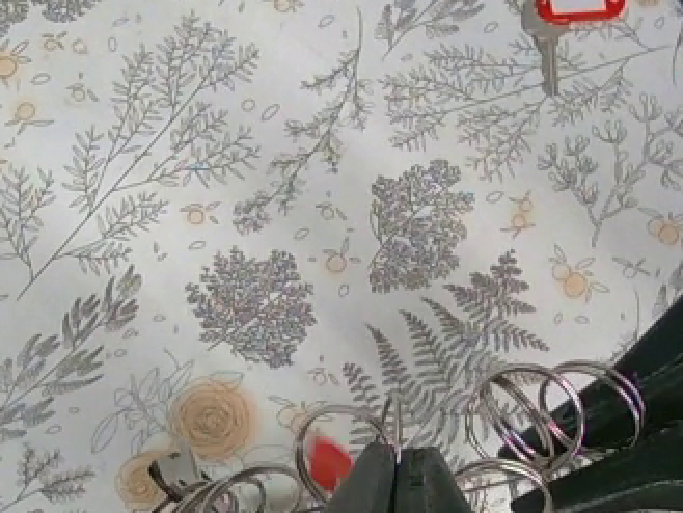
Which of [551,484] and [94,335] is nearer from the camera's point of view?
[551,484]

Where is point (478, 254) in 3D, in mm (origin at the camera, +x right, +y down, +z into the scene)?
(69, -1, 408)

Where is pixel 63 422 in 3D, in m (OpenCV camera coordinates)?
(-0.132, 0.079, 0.388)

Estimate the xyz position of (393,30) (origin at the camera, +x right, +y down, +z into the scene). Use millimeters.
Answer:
(27, -114, 430)

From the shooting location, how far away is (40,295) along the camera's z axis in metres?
0.399

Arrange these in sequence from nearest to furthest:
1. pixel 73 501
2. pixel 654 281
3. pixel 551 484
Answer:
pixel 551 484 < pixel 73 501 < pixel 654 281

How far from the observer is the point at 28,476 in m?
0.383

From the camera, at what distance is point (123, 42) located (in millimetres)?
425

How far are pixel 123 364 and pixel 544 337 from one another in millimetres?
207

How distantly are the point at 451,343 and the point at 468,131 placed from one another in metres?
0.109

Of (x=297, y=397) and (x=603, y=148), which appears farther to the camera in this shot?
(x=603, y=148)

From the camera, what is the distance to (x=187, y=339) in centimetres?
39.7

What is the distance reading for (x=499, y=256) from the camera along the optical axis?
1.339 feet

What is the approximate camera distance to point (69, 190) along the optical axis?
40.9cm

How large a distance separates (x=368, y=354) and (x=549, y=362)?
0.300 ft

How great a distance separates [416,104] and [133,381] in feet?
0.643

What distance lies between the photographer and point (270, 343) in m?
0.397

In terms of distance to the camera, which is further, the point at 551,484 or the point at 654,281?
the point at 654,281

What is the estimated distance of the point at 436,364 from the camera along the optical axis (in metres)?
0.397

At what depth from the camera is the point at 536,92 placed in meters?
0.425

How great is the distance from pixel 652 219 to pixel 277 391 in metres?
0.212

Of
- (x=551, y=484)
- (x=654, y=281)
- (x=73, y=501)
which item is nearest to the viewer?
(x=551, y=484)
